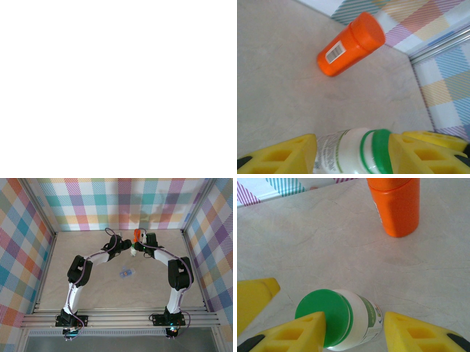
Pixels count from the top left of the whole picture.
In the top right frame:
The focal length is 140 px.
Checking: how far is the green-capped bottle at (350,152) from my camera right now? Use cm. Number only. 13
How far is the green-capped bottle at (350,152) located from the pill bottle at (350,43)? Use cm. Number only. 13
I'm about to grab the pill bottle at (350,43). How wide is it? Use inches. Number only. 2
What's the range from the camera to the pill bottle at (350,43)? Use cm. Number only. 19
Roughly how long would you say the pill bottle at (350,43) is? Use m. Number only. 0.11
